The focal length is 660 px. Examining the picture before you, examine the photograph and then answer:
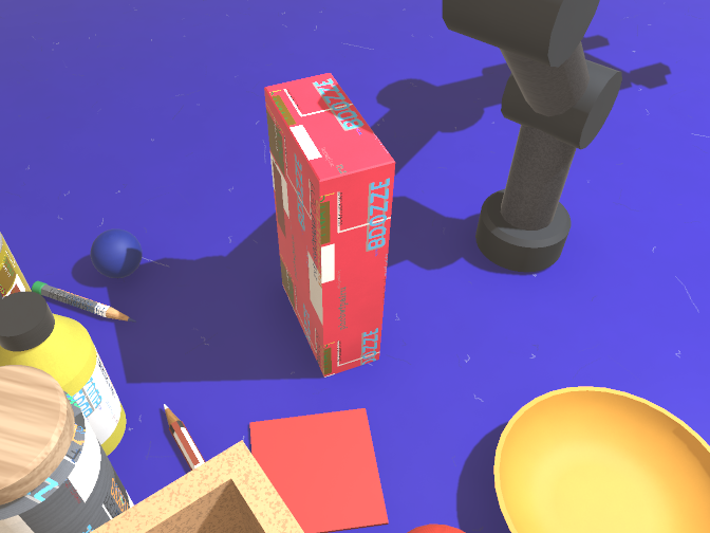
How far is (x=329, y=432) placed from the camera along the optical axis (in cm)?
42.3

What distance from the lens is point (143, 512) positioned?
0.711ft

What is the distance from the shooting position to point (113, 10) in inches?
31.88

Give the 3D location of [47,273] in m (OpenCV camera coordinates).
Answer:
(-0.245, 0.005, 0.513)

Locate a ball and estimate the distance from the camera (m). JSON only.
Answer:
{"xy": [116, 253], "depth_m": 0.484}

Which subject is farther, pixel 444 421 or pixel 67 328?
pixel 444 421

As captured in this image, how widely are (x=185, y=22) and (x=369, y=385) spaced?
55.0 cm

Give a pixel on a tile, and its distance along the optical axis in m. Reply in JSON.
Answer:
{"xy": [322, 469], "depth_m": 0.406}

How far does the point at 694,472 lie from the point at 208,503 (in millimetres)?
303

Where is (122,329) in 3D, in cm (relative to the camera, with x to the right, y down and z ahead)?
(-17.2, 4.6, 47.7)

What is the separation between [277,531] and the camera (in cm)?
21.4

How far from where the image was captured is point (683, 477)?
39.9 centimetres

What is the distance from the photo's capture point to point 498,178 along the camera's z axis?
23.65 inches

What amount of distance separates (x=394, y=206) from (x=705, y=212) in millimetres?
261

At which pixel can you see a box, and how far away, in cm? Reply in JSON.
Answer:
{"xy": [331, 218], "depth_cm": 34.6}

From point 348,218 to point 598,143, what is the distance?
380 mm

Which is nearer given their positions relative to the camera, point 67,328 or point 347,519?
point 67,328

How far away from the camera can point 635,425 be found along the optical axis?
41.7 centimetres

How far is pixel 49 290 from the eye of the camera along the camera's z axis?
1.604 feet
